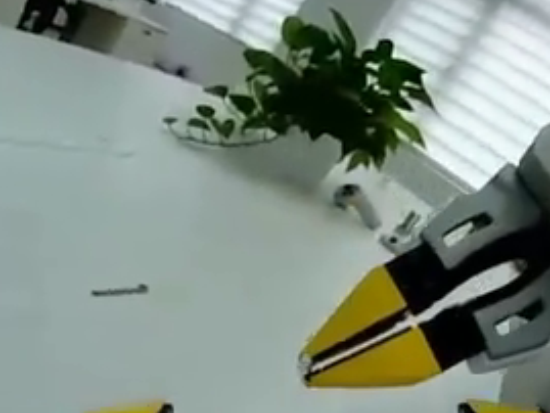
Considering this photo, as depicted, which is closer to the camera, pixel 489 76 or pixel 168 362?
pixel 168 362

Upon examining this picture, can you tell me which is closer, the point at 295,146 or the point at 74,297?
the point at 74,297

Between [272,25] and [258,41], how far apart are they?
16.9 cm

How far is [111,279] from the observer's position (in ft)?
1.070

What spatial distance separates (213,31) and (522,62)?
2.432 metres

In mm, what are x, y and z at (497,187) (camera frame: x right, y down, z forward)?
(99, -9, 176)

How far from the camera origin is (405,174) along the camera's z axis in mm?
2432

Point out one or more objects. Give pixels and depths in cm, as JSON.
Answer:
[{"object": "loose cotter pin", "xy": [117, 293], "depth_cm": 31.6}]

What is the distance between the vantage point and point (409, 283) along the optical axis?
161 millimetres

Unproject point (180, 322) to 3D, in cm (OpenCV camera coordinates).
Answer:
(-7.5, 9.0, 32.8)

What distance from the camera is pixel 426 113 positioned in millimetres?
2418

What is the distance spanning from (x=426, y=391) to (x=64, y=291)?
1.216ft

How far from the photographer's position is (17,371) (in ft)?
0.663

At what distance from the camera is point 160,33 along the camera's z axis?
313.1cm

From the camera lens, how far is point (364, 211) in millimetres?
935

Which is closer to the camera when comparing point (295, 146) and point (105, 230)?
point (105, 230)

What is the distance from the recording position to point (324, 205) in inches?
35.15

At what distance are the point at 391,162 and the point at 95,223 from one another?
2287mm
